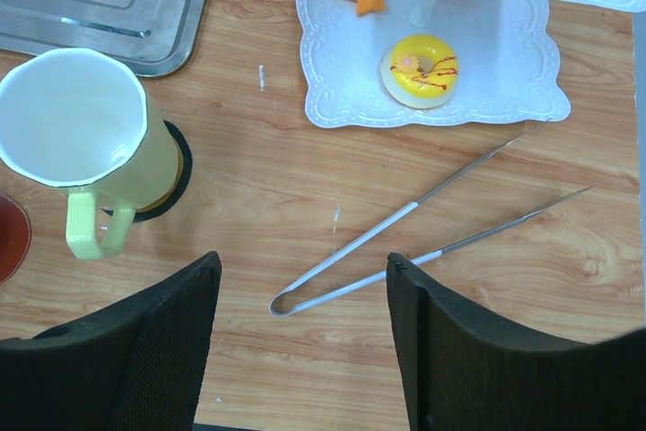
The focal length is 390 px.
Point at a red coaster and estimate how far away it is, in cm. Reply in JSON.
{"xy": [11, 237], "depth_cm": 30.3}
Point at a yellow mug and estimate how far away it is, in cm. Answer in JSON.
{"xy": [69, 117], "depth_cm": 25.3}
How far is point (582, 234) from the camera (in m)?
0.356
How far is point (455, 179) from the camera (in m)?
0.322
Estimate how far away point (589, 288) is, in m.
0.346
